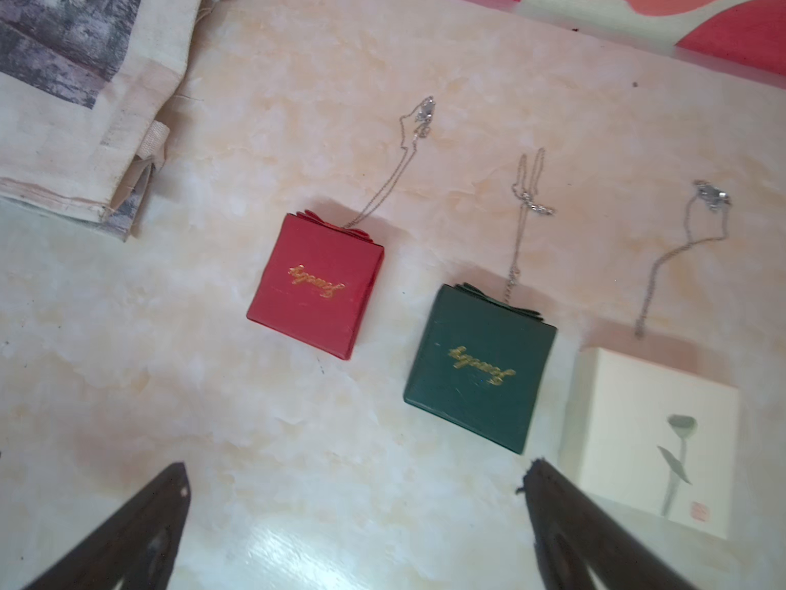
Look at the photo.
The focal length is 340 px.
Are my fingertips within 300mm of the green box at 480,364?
yes
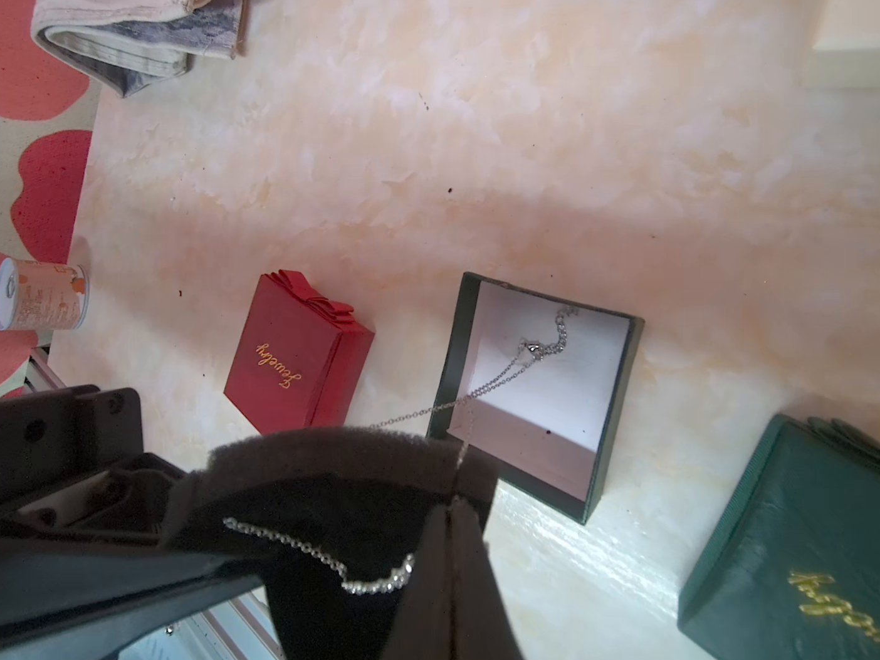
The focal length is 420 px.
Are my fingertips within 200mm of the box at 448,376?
yes
